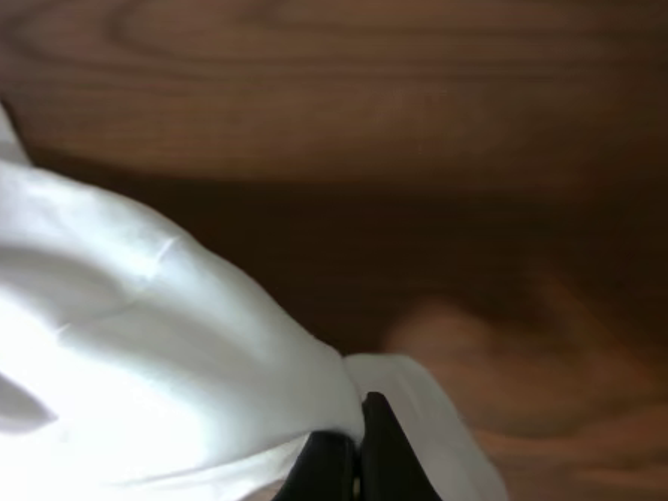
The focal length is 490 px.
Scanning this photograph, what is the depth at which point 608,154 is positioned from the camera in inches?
8.99

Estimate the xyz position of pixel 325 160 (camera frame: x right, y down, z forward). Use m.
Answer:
(-0.005, -0.050, 0.269)

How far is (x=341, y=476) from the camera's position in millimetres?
64

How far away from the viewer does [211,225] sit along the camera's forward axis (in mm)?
279

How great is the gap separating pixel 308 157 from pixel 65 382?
0.168 m

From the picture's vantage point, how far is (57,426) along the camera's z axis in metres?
0.242

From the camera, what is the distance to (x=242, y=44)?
11.95 inches

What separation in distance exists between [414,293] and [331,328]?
46 millimetres

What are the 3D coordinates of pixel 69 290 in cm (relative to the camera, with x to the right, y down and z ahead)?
(-13.6, 2.1, 25.6)

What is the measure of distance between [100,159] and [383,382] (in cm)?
22.6

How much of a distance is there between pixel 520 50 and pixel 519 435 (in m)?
0.195

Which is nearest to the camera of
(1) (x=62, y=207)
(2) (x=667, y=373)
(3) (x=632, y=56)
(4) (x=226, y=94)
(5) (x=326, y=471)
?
(5) (x=326, y=471)

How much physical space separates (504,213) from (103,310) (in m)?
0.206

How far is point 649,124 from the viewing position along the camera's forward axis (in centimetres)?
22.6

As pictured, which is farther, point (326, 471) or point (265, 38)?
point (265, 38)

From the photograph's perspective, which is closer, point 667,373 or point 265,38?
point 667,373

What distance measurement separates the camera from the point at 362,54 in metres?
0.278

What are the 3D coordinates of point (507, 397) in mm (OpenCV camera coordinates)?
(79, 67, 216)

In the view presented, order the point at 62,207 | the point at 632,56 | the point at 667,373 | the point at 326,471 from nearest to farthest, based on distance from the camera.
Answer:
the point at 326,471, the point at 667,373, the point at 632,56, the point at 62,207

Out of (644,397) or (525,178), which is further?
(525,178)

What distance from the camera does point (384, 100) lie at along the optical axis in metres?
0.268

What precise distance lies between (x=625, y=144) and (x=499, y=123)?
60 mm

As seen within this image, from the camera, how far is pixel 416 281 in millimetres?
240
